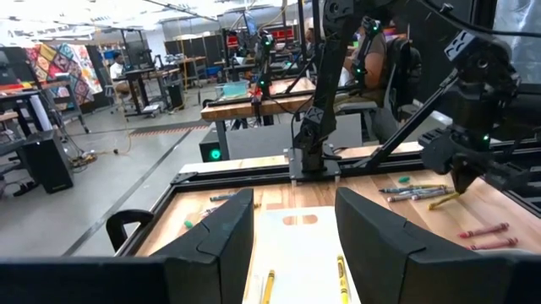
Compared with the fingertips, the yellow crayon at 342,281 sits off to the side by 0.091 m to the right.
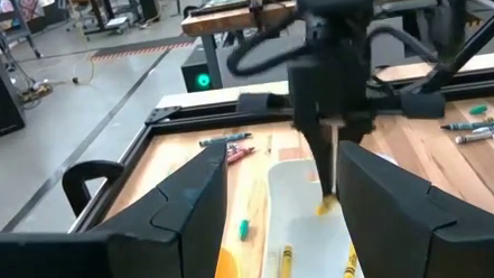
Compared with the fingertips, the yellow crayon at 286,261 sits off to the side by 0.025 m to the right.
